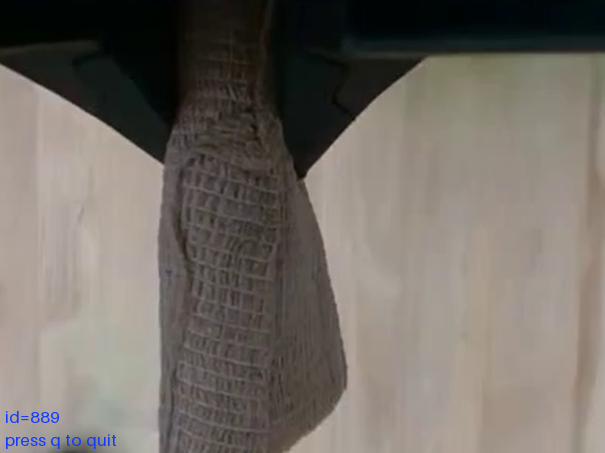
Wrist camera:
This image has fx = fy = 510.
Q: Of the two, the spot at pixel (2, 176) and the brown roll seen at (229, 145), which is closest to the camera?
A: the brown roll seen at (229, 145)
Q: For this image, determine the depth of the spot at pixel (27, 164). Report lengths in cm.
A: 31.9 cm
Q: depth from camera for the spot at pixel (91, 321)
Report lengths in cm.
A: 31.1 cm
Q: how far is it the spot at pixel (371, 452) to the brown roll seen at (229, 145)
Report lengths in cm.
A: 25.1 cm
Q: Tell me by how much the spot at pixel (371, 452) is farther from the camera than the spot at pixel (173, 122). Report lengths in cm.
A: 20.1 cm
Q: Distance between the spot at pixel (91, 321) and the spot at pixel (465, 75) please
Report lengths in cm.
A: 26.2 cm
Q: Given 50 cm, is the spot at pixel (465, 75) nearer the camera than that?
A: yes
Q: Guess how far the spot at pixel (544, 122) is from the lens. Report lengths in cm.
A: 26.1 cm
